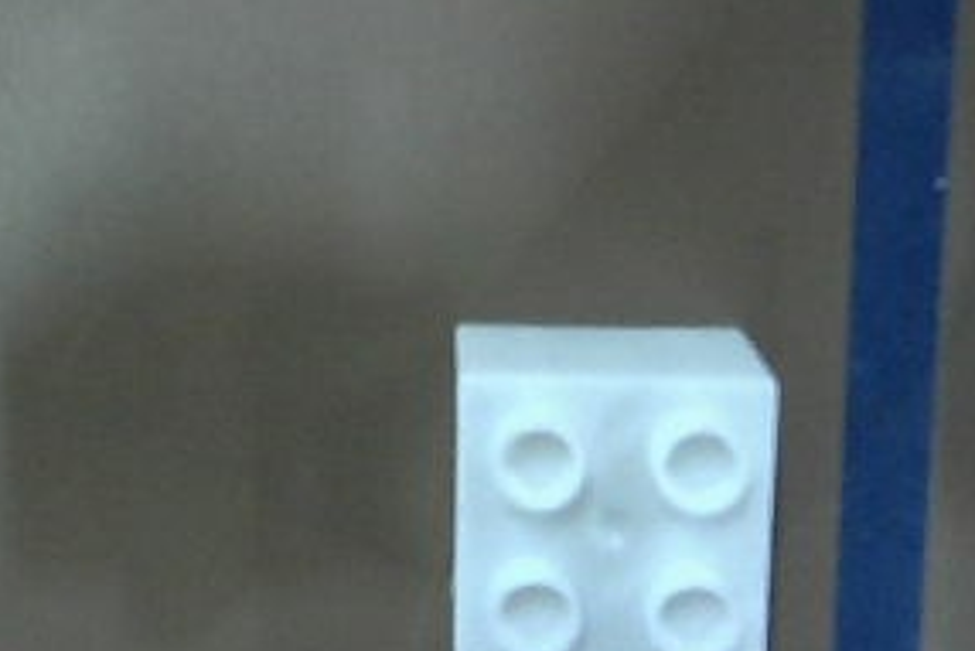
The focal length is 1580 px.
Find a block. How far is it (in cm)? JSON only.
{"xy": [611, 448], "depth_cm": 15.4}
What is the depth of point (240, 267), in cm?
17.0
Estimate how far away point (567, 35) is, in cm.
16.5
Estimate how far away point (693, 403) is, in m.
0.15
